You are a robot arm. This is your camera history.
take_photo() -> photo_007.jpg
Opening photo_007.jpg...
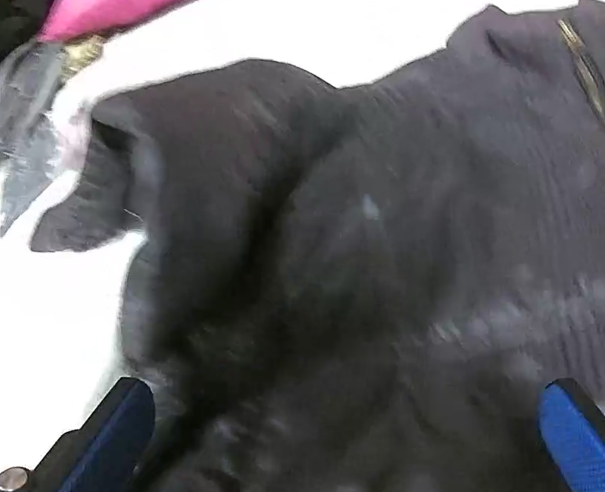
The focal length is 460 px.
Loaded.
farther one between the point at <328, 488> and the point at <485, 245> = the point at <485, 245>
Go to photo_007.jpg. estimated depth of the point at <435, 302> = 6.8 inches
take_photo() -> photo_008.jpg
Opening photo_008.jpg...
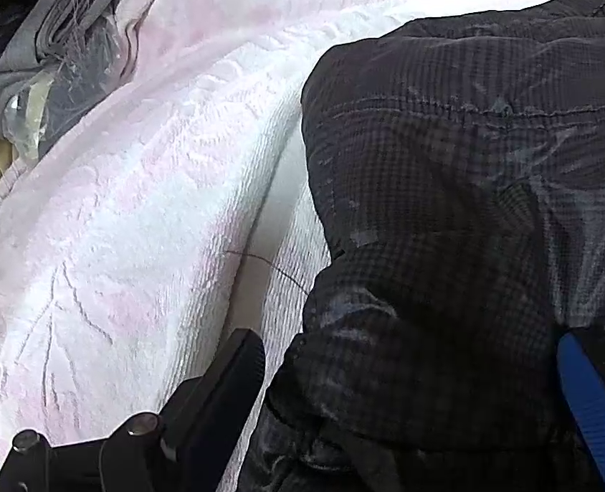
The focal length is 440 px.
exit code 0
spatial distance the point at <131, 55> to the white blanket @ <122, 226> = 12.2 inches
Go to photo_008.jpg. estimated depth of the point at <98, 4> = 16.1 inches
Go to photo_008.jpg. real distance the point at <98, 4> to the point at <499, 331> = 20.1 inches
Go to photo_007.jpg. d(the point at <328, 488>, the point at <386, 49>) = 14.2 inches
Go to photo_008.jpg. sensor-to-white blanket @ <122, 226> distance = 9.6 inches
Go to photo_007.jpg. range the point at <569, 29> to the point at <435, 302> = 9.3 inches
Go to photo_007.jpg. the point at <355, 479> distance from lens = 5.4 inches
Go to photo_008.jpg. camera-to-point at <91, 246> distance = 9.8 inches
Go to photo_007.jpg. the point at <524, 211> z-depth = 7.0 inches
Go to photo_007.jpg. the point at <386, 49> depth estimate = 15.0 inches
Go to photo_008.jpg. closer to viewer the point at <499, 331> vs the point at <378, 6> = the point at <499, 331>
